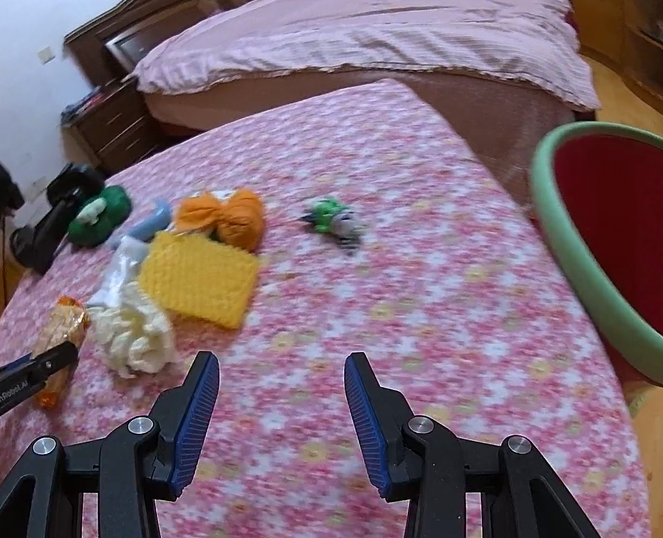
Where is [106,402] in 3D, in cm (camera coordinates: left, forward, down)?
(15.3, 18.5, 9.4)

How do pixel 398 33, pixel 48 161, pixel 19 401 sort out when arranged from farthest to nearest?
pixel 48 161 > pixel 398 33 > pixel 19 401

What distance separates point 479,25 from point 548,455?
3.119 ft

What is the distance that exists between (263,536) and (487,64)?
822 millimetres

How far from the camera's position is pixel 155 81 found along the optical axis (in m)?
1.323

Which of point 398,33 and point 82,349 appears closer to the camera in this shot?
point 82,349

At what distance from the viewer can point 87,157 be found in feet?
5.224

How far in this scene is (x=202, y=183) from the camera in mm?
328

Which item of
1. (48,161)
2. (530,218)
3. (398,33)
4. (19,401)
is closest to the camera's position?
(19,401)

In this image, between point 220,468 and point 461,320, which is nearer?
point 220,468

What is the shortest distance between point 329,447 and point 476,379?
0.262 feet

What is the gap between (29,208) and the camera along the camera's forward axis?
4.614 feet

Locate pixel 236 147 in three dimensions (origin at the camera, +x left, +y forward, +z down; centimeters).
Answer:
(10.6, 36.2, -14.0)

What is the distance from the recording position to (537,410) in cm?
13.3

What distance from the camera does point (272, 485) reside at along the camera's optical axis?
0.140 metres

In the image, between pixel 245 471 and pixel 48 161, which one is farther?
pixel 48 161

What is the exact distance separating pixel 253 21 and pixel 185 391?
1968 millimetres

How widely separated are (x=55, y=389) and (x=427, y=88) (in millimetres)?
839

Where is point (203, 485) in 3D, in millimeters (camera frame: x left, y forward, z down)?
(63, 143, 115)

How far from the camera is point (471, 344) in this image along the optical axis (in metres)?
0.166

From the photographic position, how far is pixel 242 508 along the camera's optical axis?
0.134 meters

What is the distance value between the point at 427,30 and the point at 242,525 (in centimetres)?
96.0

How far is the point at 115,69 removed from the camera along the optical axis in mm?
1493
